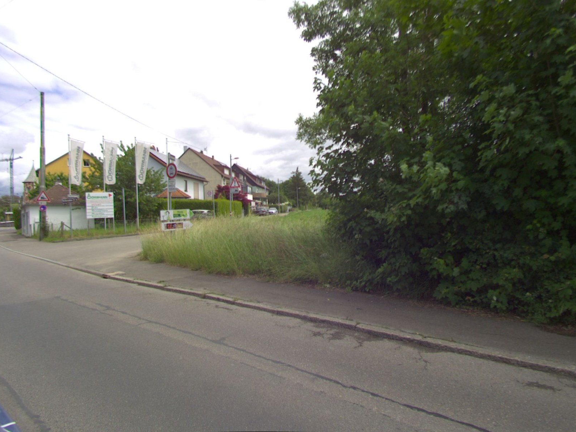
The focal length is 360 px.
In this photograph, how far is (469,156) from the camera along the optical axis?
5281 mm

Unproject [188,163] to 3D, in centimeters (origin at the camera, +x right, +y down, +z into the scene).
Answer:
(-1643, -837, 5801)

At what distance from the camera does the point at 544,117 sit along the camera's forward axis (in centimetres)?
442

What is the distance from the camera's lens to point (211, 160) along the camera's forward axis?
67161mm

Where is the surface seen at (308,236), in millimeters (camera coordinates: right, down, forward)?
(558, 550, 10058)

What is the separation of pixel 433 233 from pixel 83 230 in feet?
90.3

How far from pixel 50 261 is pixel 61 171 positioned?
45.4 m

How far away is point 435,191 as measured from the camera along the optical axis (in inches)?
218

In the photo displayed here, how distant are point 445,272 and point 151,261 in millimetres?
8732

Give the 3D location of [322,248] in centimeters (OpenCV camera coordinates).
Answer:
(87, 82, 940)

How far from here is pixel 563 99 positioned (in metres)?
4.91

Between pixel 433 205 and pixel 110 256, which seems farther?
pixel 110 256

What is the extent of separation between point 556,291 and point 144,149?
27.7 metres

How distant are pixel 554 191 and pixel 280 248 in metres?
5.49

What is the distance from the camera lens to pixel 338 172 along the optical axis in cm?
635

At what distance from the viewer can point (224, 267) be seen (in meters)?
8.92

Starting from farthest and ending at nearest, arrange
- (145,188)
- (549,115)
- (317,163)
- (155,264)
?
(145,188) → (155,264) → (317,163) → (549,115)

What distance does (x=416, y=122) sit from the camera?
6001 millimetres

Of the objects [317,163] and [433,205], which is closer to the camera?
[433,205]

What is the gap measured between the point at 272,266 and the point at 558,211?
5157 mm

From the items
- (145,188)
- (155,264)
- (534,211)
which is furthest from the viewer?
(145,188)

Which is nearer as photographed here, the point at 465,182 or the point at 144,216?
the point at 465,182

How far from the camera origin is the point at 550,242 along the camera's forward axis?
5046 millimetres
